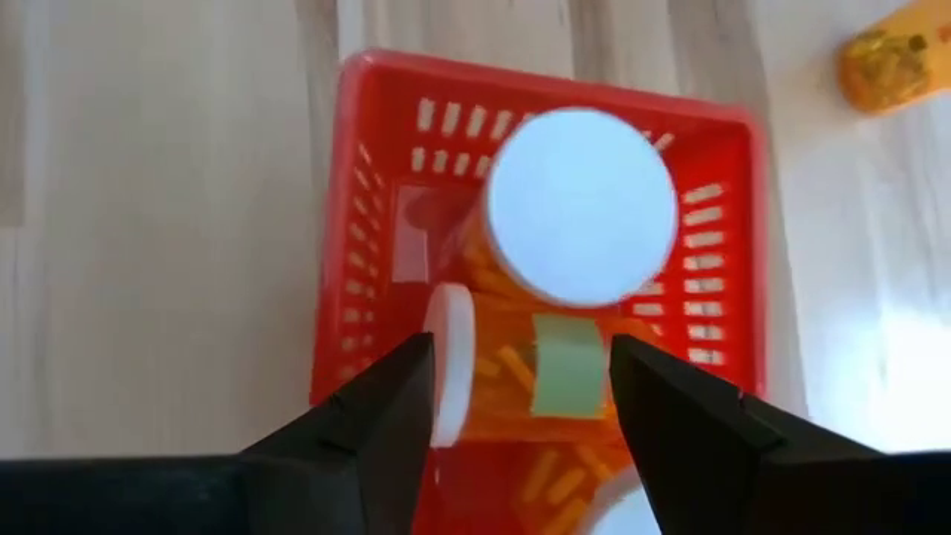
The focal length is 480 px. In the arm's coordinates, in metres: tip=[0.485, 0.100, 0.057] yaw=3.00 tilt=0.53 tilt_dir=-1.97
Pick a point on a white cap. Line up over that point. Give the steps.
White cap: at (583, 205)
Going straight down, the gripper lands at: (531, 349)
Offset right in the picture ≈ 0.011 m
Offset up in the picture ≈ 0.032 m
Picture right, in the arm's axes = (cos(yaw), sin(yaw)) = (cos(3.00), sin(3.00)) = (-0.990, 0.141)
Picture up, in the arm's axes = (-sin(yaw), cos(yaw)) = (-0.141, -0.990)
Move = offset right × picture right + offset up × picture up = 0.011 × (-0.990, 0.141) + 0.032 × (-0.141, -0.990) = (-0.015, -0.030) m
Goal = tip + move = (0.485, 0.100) + (-0.015, -0.030) = (0.470, 0.070) m
Distance to move = √((-0.015)² + (-0.030)²) = 0.034 m
Lined up before the move (within 0.02 m)? 0.034 ≥ 0.02, so no
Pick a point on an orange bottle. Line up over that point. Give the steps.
Orange bottle: at (892, 67)
Going straight down, the gripper lands at: (531, 349)
Offset right in the picture ≈ 0.165 m
Offset up in the picture ≈ 0.113 m
Picture right, in the arm's axes = (cos(yaw), sin(yaw)) = (cos(3.00), sin(3.00)) = (-0.990, 0.141)
Picture up, in the arm's axes = (-sin(yaw), cos(yaw)) = (-0.141, -0.990)
Move = offset right × picture right + offset up × picture up = 0.165 × (-0.990, 0.141) + 0.113 × (-0.141, -0.990) = (-0.179, -0.089) m
Goal = tip + move = (0.485, 0.100) + (-0.179, -0.089) = (0.306, 0.011) m
Distance to move = √((-0.179)² + (-0.089)²) = 0.200 m
Lined up before the move (within 0.02 m)? 0.200 ≥ 0.02, so no
